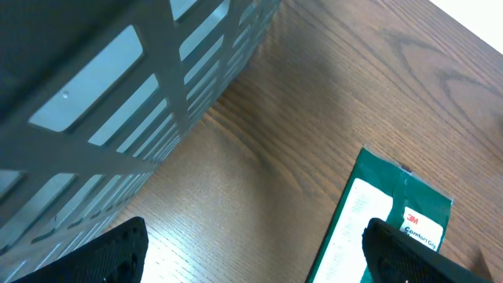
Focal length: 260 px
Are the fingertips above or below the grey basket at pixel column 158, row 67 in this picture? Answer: Below
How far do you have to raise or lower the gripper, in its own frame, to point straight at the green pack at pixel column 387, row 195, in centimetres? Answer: Down by 11.9 centimetres
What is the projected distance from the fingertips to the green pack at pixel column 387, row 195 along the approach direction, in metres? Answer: About 0.174 metres
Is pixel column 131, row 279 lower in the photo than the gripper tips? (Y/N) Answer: Y
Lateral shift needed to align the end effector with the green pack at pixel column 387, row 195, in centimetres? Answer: Right by 16.1 centimetres
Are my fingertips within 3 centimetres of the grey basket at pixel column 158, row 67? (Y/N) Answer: N
